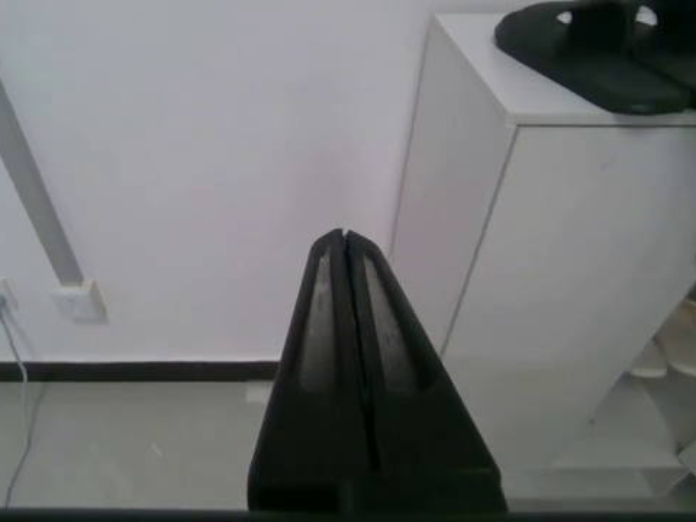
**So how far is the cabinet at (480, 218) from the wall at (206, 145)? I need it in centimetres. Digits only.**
41.2

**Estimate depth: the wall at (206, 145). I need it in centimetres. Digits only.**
66.9

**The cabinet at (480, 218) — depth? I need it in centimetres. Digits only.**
44.7

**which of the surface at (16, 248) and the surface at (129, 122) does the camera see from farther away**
surface at (16, 248)

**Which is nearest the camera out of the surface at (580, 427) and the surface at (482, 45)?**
surface at (482, 45)

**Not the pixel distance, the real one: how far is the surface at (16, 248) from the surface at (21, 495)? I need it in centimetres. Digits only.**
47.8

